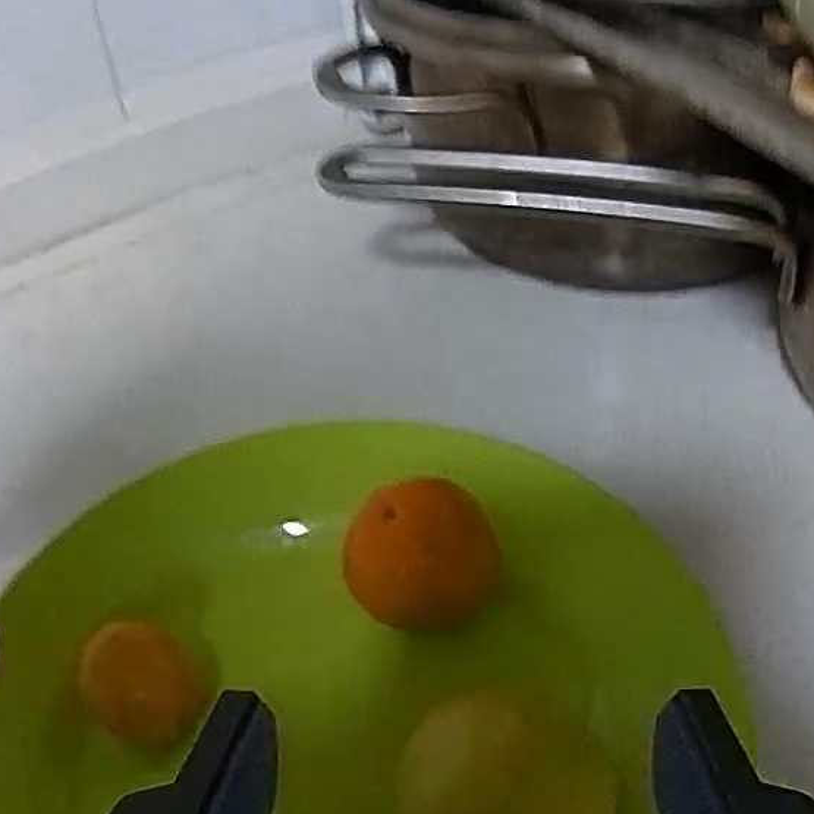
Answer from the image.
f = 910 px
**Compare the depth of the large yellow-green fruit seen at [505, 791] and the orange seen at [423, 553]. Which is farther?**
The orange

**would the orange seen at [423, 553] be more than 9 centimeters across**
No

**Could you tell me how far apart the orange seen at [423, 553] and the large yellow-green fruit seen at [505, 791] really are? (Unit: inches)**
2.9 inches

